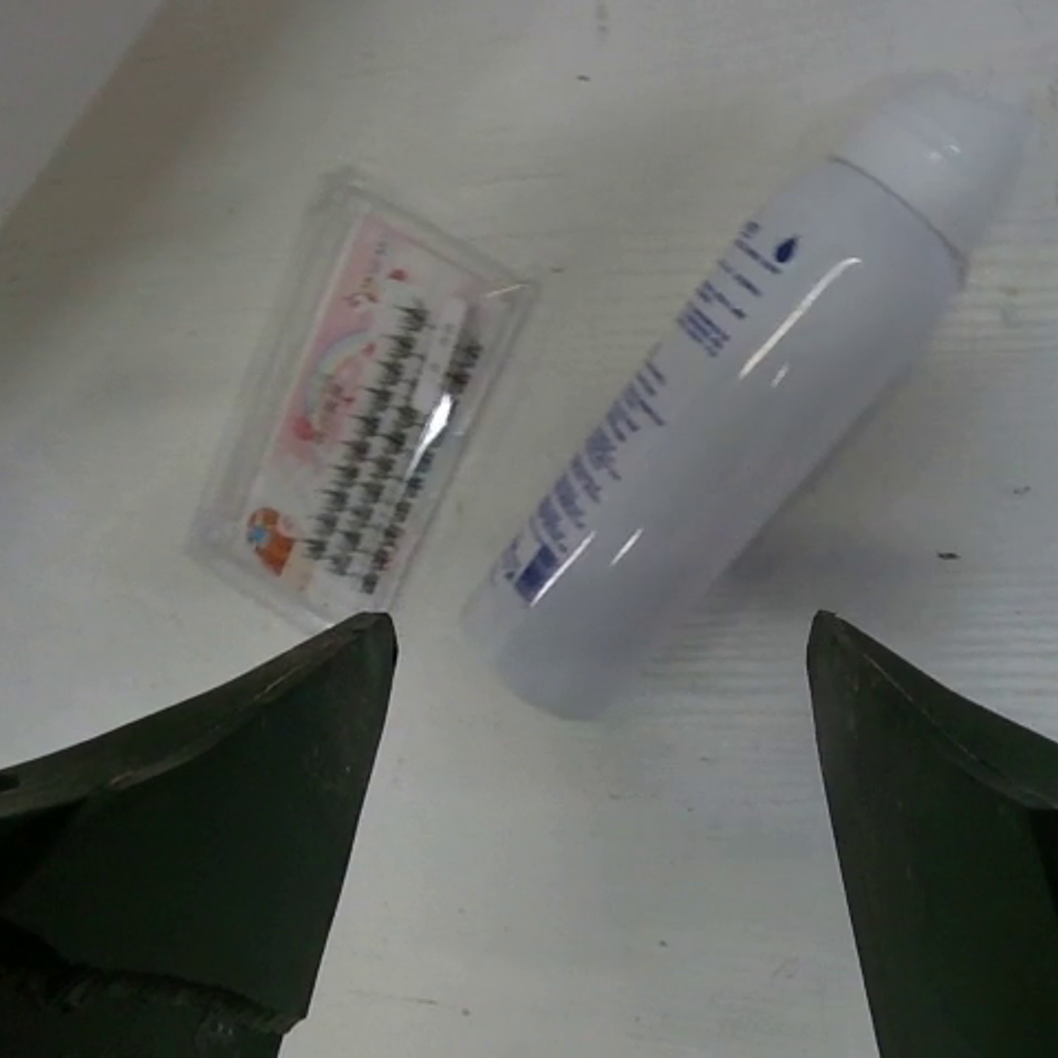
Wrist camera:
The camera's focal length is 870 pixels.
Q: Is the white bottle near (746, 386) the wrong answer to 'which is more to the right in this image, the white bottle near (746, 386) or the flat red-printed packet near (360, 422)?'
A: no
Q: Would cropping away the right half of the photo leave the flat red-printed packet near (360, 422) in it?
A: yes
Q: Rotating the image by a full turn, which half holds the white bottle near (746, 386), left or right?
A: right
